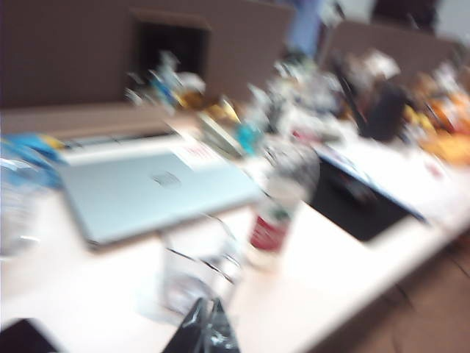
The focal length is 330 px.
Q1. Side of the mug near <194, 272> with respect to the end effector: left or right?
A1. left

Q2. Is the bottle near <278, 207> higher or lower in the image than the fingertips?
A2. higher

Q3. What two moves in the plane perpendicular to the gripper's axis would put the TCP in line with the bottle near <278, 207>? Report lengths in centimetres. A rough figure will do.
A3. right: 6 / down: 16

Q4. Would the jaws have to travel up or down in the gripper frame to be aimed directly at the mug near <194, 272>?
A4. down

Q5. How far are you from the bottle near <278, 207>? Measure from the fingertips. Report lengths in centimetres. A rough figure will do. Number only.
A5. 34

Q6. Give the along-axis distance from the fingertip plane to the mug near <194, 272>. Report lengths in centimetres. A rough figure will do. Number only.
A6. 20

